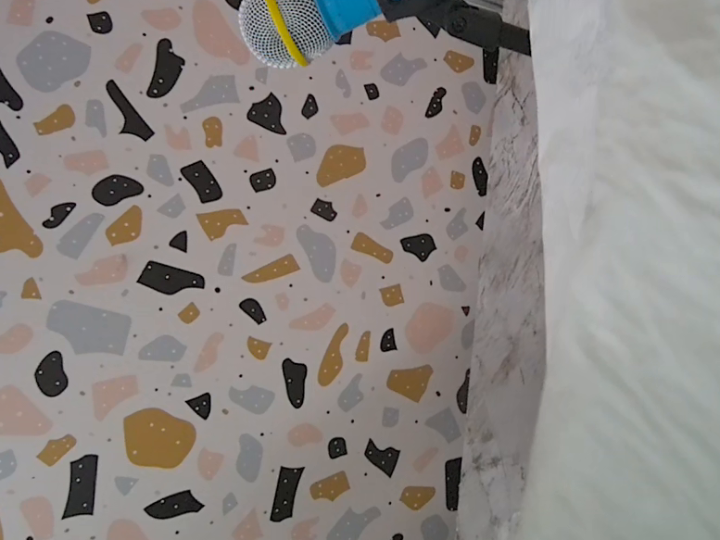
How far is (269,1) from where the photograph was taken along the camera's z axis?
1.231ft

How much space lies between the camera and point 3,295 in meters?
0.684

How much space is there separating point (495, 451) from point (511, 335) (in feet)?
0.357

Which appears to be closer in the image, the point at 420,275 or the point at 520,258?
the point at 520,258

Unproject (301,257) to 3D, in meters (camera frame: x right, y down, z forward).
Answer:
(-0.056, -0.015, 0.736)

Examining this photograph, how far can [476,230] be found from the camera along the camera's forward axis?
2.544 ft

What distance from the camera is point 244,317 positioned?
724 mm

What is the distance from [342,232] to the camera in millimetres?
746

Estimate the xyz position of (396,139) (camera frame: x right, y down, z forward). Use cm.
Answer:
(4.8, -14.7, 75.8)

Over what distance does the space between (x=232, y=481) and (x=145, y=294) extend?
0.200 metres

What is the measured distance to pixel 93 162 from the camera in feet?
2.302

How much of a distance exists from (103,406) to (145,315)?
0.087m

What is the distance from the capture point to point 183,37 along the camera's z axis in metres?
0.718

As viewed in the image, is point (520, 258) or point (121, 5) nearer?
point (520, 258)

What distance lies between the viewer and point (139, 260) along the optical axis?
2.319 ft

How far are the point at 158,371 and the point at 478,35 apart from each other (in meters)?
0.473

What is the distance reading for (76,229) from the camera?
2.287 ft

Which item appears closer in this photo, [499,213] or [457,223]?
[499,213]

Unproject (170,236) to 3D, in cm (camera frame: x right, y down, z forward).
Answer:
(-18.2, -3.4, 71.3)

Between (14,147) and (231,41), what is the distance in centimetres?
22.1

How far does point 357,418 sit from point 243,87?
364mm
